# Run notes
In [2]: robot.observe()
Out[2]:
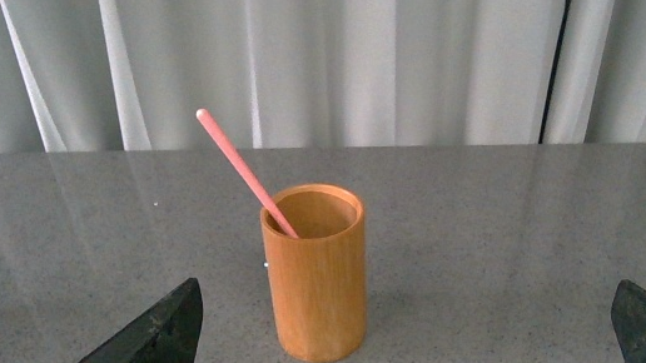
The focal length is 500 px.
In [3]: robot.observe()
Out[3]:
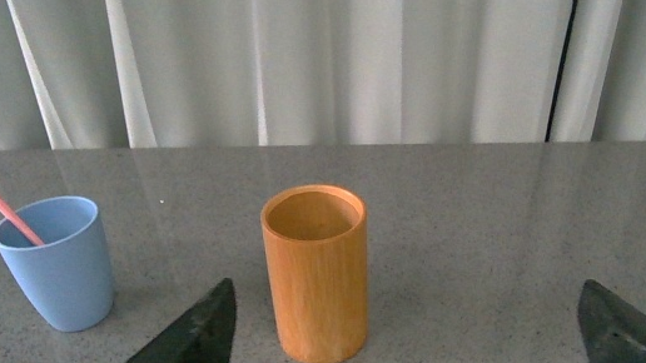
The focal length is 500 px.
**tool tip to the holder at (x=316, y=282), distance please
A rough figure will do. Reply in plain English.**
Straight-line range from the fingertips to the holder at (x=316, y=282): 266 mm.

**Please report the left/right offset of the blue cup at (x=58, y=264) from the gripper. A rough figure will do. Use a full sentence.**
The left-right offset of the blue cup at (x=58, y=264) with respect to the end effector is 245 mm left.

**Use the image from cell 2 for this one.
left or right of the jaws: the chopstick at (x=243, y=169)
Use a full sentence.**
Horizontally, the chopstick at (x=243, y=169) is offset from the gripper to the left.

